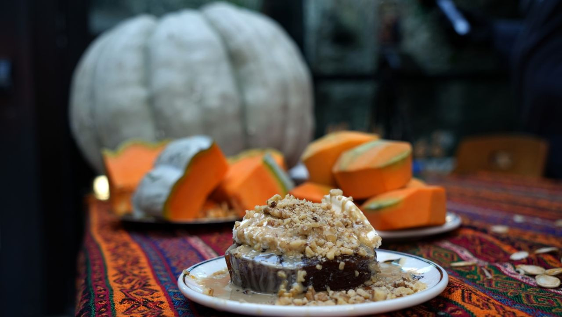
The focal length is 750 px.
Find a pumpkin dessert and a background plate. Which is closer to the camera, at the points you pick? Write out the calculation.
Pumpkin dessert: at (303, 246), depth ≈ 55.0 cm
Background plate: at (423, 231), depth ≈ 73.4 cm
Comparison: 55.0 < 73.4
Closer to the camera: pumpkin dessert
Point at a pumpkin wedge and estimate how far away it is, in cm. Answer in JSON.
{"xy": [181, 180], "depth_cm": 81.8}
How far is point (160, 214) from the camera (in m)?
0.827
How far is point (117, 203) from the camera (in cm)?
93.2
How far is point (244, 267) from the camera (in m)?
0.553
